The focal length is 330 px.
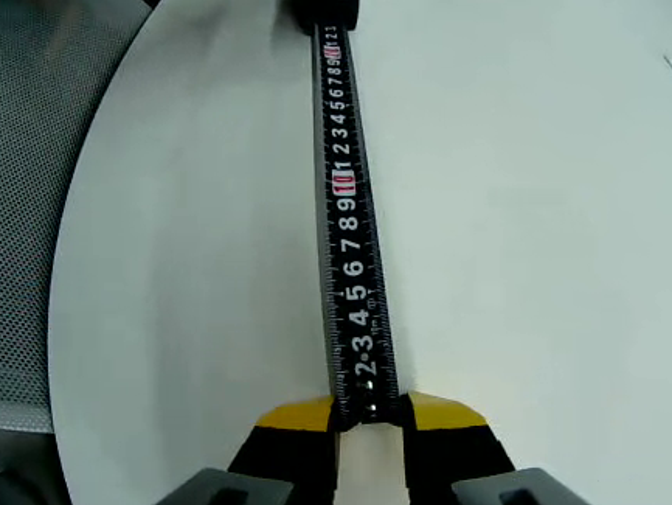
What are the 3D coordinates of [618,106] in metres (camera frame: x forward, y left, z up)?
(0.157, -0.206, 0.107)

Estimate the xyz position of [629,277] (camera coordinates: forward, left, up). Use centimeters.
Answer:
(12.4, -15.6, -1.5)

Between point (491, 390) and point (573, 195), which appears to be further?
point (573, 195)

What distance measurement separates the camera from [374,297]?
12.2 cm

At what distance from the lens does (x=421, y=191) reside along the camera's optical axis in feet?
0.50

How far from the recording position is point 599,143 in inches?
5.89

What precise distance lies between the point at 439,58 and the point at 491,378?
0.19m

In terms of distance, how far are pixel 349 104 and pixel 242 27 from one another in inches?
5.96

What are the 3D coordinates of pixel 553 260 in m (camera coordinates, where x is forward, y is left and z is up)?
(0.134, -0.104, -0.004)

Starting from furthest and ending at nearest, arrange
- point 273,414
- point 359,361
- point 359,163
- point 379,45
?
1. point 379,45
2. point 359,163
3. point 359,361
4. point 273,414

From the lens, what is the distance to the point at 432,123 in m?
0.16

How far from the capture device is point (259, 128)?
0.581 ft

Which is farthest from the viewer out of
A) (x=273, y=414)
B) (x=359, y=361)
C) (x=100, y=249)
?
(x=100, y=249)

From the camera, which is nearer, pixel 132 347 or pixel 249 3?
pixel 132 347

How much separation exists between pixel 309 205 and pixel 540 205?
0.12 metres

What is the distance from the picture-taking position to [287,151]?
0.17m

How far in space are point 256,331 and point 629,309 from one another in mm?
189

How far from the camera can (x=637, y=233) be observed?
0.13 m

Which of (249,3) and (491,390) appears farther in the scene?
(249,3)

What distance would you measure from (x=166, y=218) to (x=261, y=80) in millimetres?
106

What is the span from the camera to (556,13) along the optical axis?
19.4cm

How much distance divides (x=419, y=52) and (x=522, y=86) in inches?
2.82

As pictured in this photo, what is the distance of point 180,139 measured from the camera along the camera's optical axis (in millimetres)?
184
